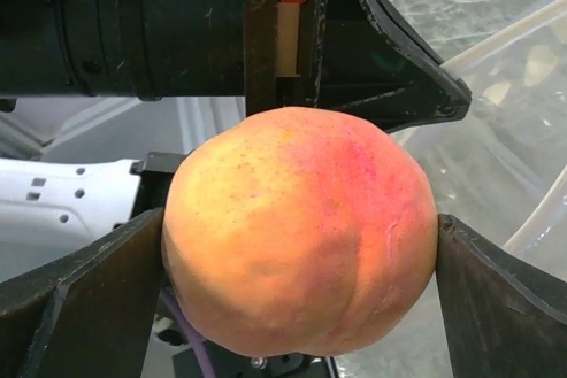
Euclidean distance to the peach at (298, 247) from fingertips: 36 mm
